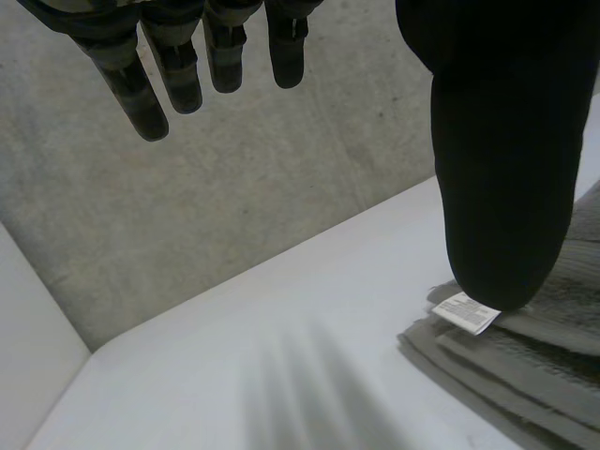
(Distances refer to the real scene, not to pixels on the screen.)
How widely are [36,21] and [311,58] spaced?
0.438 meters

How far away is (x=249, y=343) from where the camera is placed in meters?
0.433

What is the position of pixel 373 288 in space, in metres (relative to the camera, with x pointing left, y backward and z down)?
(-0.085, -0.431, 0.070)

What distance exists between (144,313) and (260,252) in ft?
0.775

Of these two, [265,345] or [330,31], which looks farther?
[330,31]

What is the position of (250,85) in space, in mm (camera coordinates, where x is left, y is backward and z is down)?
(87, -639, -248)

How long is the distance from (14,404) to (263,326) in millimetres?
316

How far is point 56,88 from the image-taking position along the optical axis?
23.02 inches

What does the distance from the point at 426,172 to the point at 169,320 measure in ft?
1.814

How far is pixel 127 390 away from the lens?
45.1cm

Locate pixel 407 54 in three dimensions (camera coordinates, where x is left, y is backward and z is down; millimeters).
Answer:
(-199, -683, -324)

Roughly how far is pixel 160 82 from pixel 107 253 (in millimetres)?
308

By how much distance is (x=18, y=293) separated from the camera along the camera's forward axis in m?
0.543

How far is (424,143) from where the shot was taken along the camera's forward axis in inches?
28.38

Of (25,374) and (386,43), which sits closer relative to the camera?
(25,374)

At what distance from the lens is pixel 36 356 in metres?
0.515

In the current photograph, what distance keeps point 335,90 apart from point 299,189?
7.56 inches

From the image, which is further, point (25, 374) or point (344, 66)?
point (344, 66)

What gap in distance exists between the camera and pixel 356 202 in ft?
2.343

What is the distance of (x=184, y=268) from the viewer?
2.199ft

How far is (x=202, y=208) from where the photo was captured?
0.659 metres
